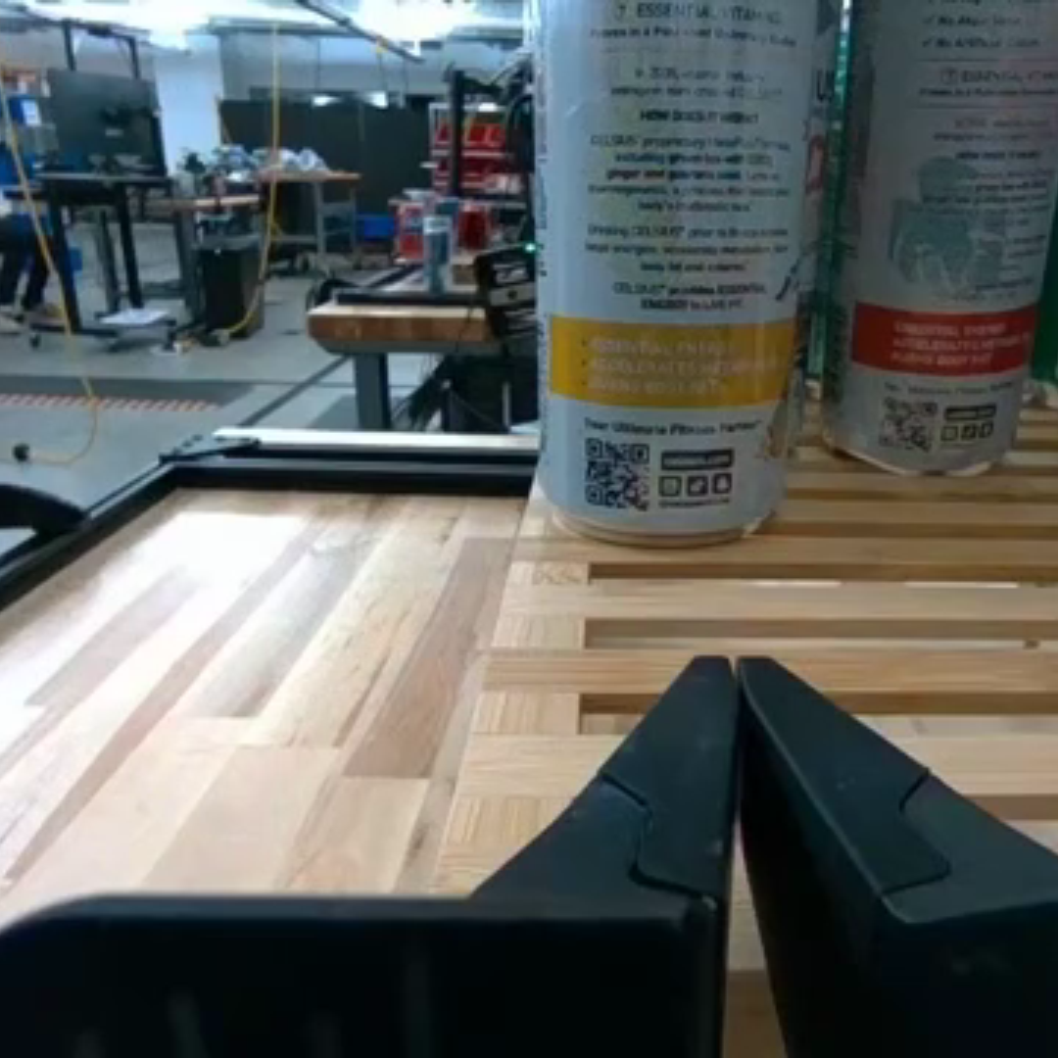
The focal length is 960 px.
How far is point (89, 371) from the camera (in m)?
4.704
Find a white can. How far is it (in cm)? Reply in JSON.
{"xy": [677, 77], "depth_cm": 17.4}
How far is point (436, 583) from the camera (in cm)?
60.1
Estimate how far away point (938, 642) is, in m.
0.180
